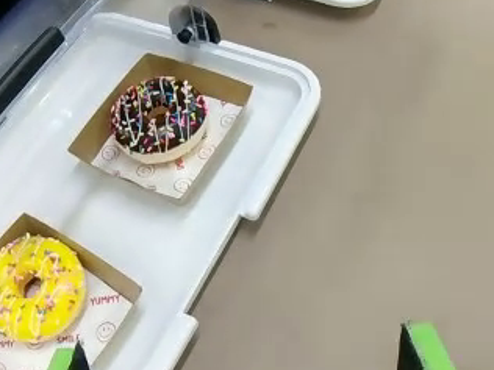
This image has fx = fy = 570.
Operator: How wide is the sprinkled chocolate donut at column 160, row 116, so I know how far to open the claw in mm?
Robot: approximately 92 mm
Operator: Camera-wise, the yellow donut at column 35, row 316 or the sprinkled chocolate donut at column 160, row 116, which is closer?
Robot: the yellow donut
Operator: How far from the camera would you say the white tray at column 164, row 244 is in mm?
Robot: approximately 495 mm
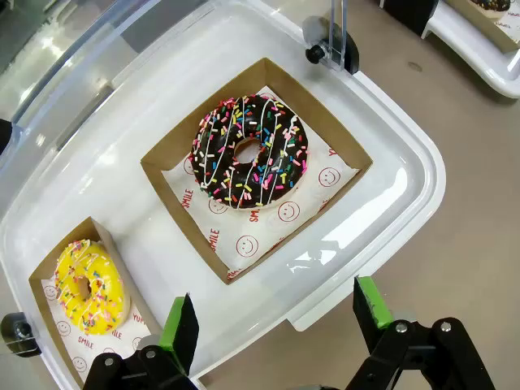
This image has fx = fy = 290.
Operator: Camera-wise, the cardboard box at column 262, row 73 or the sprinkled chocolate donut at column 252, row 184, which is closer?
Robot: the sprinkled chocolate donut
Operator: How far from the camera would you say the white tray at column 96, row 179 is in mm?
Robot: approximately 283 mm
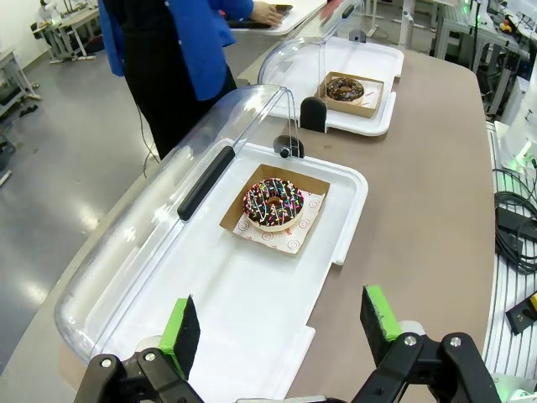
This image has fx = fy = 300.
Operator: Camera-wise, the chocolate donut at column 346, row 90 or the sprinkled donut at column 273, row 203, which is closer?
Robot: the sprinkled donut
